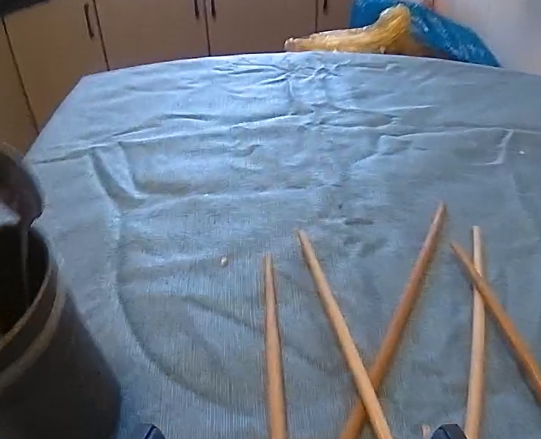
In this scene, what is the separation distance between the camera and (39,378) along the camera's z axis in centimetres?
14.6

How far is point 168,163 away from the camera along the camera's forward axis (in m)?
0.379

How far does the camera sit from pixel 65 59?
55.65 inches

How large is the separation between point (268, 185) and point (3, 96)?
1410 millimetres

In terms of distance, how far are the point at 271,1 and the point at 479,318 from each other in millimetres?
1380

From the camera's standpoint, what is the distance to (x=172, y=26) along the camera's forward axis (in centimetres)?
139.0

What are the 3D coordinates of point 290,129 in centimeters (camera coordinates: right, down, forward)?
(1.8, -8.6, 41.8)

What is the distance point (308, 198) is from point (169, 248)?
0.360ft

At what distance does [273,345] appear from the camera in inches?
9.17

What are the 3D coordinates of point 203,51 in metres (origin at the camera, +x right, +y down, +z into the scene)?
(-0.235, -0.597, 1.467)

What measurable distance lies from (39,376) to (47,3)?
5.092 ft

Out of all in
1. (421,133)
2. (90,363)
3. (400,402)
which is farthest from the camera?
(421,133)

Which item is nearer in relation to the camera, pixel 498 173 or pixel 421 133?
pixel 498 173

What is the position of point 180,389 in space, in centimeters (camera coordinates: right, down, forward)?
(-4.9, 8.8, 21.7)

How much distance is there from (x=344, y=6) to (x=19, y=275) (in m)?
1.456

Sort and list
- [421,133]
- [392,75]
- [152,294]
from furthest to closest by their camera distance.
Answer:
[392,75] → [421,133] → [152,294]

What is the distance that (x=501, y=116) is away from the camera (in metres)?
0.456

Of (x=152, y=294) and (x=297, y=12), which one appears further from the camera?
(x=297, y=12)

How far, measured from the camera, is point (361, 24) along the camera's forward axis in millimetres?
960

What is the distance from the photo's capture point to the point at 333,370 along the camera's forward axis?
22.3 centimetres

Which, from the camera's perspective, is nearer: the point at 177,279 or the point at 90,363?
the point at 90,363

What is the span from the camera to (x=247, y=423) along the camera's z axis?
0.202m
